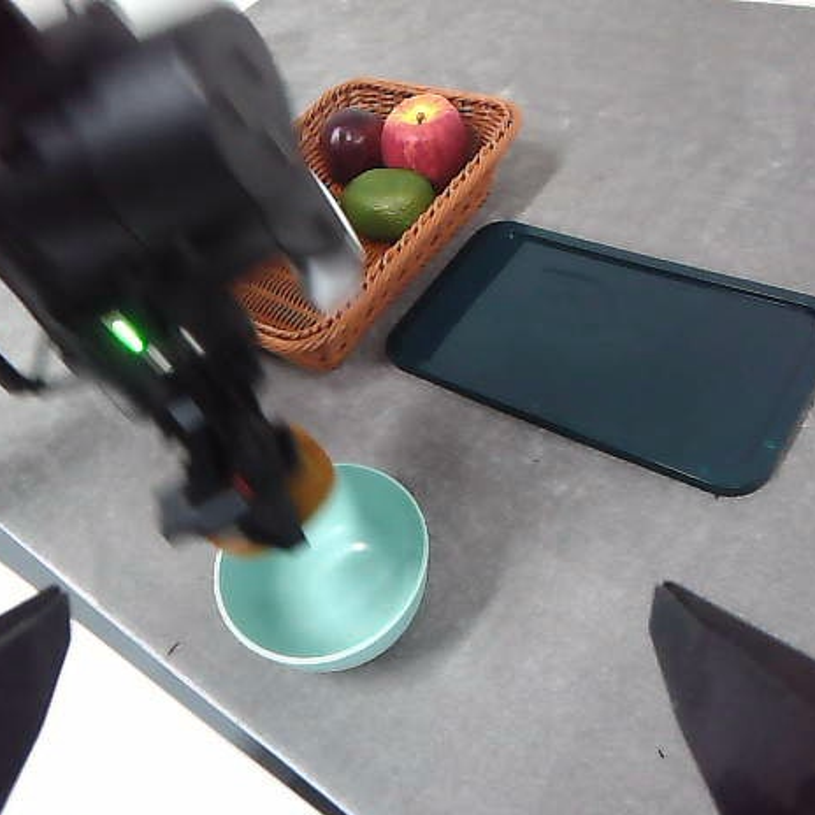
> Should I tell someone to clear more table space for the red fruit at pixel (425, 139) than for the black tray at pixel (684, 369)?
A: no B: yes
A
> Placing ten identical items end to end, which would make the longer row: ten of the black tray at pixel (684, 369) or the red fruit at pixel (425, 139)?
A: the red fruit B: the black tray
B
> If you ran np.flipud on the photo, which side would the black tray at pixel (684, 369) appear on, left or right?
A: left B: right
B
